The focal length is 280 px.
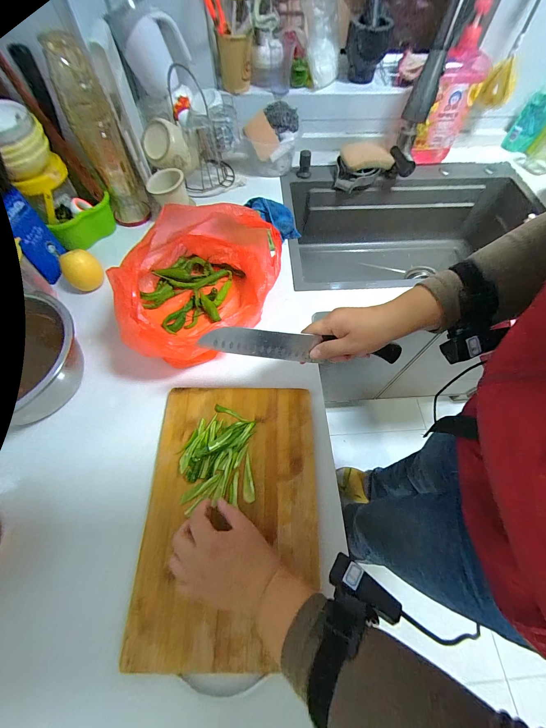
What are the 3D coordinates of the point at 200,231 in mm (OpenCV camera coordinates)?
(-155, -282, 586)

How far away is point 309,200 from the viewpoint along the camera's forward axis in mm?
776

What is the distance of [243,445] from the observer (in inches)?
16.09

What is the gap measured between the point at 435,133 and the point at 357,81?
246 mm

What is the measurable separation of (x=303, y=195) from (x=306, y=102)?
210mm

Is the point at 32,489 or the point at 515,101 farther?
the point at 515,101

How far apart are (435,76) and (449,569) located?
2.624ft

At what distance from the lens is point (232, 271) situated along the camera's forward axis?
56.3 cm

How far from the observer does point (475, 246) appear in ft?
3.012

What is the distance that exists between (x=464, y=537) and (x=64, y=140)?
0.926m

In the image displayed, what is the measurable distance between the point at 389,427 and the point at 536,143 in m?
1.030

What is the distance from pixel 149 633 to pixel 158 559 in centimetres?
6.9

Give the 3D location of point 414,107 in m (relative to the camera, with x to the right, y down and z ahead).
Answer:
(0.264, -0.477, 0.514)

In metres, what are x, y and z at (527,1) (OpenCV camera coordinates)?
(0.551, -0.787, 0.599)

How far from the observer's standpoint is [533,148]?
0.789m

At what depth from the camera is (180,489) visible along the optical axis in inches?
15.06

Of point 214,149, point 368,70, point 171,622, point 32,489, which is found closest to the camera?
point 171,622

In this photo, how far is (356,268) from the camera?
895mm

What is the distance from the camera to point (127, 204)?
2.002 feet

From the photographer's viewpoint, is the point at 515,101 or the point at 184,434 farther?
the point at 515,101

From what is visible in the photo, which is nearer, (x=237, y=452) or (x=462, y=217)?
(x=237, y=452)

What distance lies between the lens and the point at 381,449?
1174 mm

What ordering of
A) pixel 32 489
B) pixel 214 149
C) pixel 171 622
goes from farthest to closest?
1. pixel 214 149
2. pixel 32 489
3. pixel 171 622
